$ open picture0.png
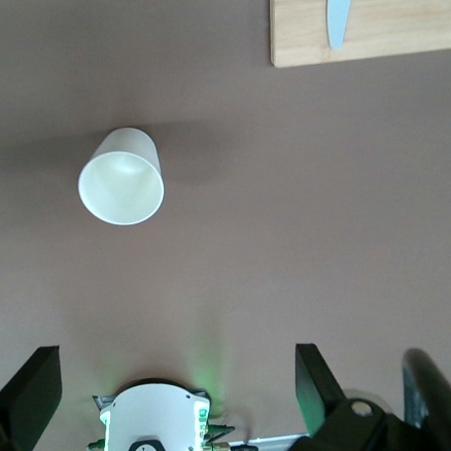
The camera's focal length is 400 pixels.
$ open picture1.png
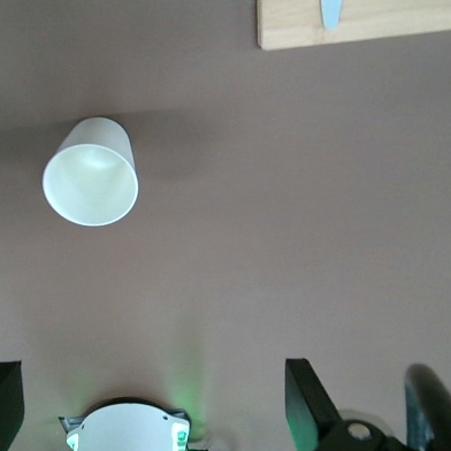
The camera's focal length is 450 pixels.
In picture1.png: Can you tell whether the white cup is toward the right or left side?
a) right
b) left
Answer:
b
